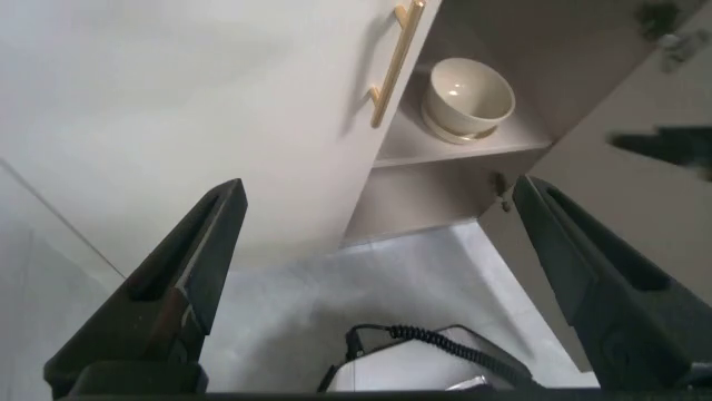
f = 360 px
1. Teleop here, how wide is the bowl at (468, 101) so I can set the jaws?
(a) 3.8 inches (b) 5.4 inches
b
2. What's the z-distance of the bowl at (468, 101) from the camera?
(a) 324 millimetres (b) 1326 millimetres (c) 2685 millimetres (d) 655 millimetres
d
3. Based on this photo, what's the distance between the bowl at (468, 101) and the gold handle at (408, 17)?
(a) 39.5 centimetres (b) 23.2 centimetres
a
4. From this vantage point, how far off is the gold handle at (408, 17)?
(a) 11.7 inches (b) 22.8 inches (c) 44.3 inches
a
